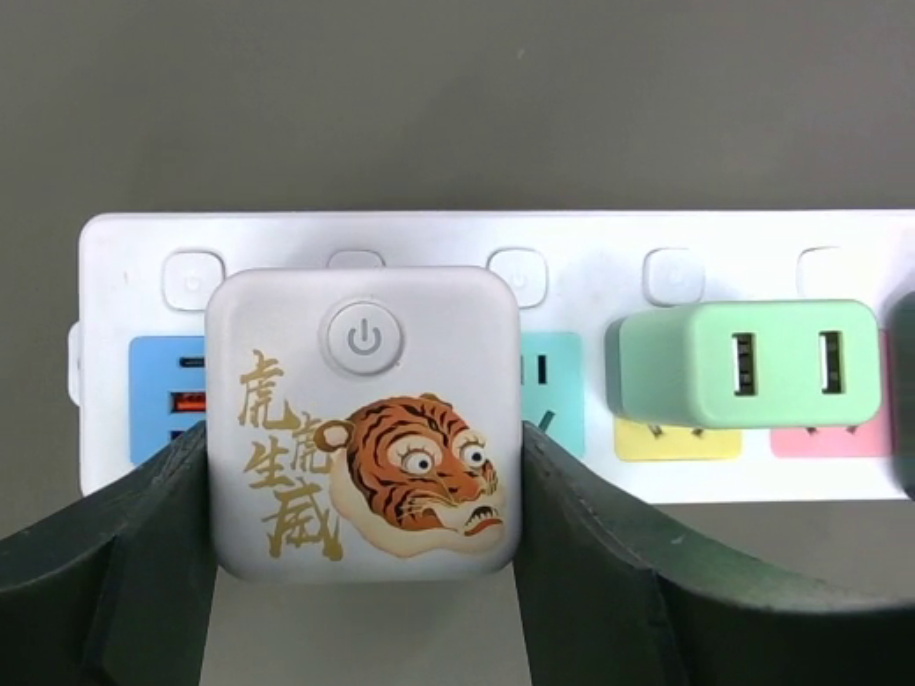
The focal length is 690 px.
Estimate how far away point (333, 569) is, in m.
0.12
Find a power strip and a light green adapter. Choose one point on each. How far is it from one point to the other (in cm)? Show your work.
Power strip: at (581, 271), depth ≈ 16.8 cm
Light green adapter: at (748, 363), depth ≈ 13.9 cm
Offset in the image plane ≈ 3.3 cm
Depth offset = 16.8 - 13.9 = 2.9 cm
Straight-line distance = √(offset in the image plane² + depth offset²) = √(3.3² + 2.9²) = 4.4 cm
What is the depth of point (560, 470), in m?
0.11
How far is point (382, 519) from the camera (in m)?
0.12
